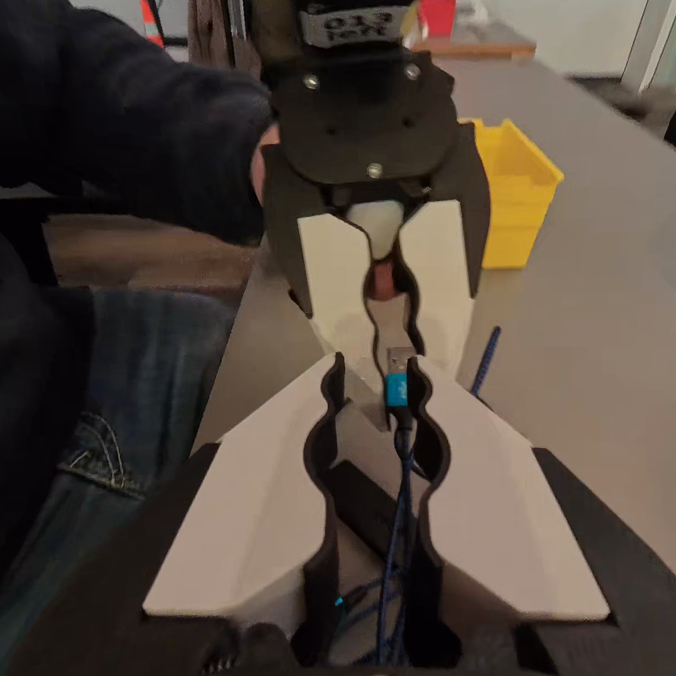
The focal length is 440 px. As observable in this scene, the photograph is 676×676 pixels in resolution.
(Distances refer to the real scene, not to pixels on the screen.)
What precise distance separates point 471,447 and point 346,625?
0.611 ft

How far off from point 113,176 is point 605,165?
0.787 m

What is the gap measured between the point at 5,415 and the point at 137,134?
197mm

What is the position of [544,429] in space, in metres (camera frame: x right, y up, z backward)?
(0.162, -0.073, -0.320)

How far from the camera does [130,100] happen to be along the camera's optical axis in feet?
1.066

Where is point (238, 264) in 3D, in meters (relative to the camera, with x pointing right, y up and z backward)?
(-0.410, 0.286, -2.030)

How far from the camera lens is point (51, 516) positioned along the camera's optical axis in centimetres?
29.8

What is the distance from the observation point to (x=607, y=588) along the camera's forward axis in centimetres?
5.8

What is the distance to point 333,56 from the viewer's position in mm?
192

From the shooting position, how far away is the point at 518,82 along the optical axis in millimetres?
1354

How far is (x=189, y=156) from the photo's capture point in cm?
31.5

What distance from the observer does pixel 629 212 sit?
2.052 feet

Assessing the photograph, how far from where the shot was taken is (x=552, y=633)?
53mm

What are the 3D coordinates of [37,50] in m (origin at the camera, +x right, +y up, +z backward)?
(-0.187, 0.176, -0.332)

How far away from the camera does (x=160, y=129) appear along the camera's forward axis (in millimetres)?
322

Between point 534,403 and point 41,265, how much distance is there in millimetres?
570

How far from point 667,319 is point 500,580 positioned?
47.9cm
